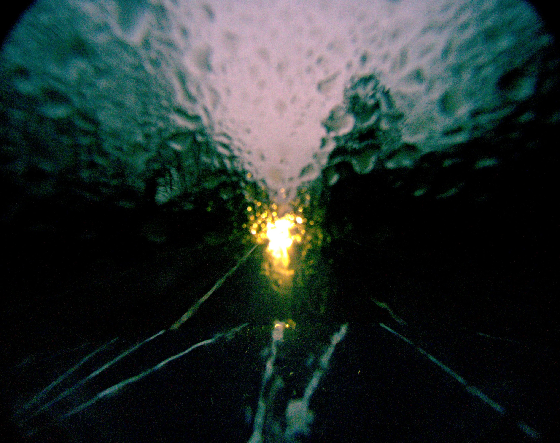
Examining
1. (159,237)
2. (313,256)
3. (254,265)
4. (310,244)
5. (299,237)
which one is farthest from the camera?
(299,237)

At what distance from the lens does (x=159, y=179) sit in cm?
1434

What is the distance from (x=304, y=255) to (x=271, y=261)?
172cm

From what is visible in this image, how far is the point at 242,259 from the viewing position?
8974 mm

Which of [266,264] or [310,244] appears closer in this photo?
[266,264]

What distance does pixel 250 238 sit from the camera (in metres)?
18.8

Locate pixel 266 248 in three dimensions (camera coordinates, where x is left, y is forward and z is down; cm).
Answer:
(89, 1198, 151)

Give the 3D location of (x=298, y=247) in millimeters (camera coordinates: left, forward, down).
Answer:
(-1026, 11820, 1401)

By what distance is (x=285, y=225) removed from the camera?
35.0 meters

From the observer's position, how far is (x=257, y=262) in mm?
8127

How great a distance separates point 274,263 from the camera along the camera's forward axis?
7.66 metres

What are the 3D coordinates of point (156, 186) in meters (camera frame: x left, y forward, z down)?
(9.09, 14.35, -2.73)

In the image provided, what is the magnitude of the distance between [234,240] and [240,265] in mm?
10192

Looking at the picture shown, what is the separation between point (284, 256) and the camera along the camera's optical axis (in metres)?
9.21

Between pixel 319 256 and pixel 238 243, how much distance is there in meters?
8.24

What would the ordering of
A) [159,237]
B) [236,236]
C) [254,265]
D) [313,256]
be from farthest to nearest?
1. [236,236]
2. [159,237]
3. [313,256]
4. [254,265]

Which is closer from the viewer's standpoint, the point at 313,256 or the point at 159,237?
the point at 313,256

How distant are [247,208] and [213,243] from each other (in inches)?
1393

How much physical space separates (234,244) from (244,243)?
2.49ft

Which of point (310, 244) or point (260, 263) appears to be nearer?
point (260, 263)

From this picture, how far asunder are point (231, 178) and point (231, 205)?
17.6ft

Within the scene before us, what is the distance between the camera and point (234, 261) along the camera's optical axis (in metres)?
8.49

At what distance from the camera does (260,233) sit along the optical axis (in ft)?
87.6
